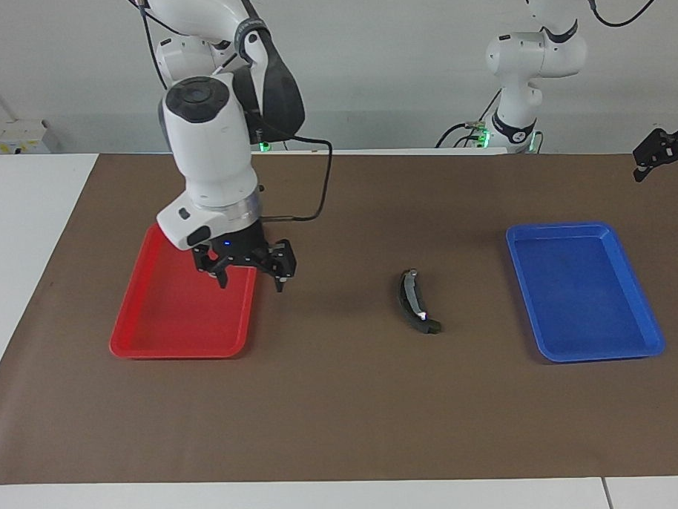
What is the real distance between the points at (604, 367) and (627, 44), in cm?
134.8
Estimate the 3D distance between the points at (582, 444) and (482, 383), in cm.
20.0
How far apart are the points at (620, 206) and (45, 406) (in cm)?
133.3
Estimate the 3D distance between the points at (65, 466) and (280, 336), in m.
0.42
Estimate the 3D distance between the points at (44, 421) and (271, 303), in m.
0.45
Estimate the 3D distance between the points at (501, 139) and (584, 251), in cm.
43.8
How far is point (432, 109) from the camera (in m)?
1.90
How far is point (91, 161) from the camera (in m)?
1.21
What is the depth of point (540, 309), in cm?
97.5
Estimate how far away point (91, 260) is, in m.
1.03
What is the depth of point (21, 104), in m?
1.77
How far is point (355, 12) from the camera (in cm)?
155.1
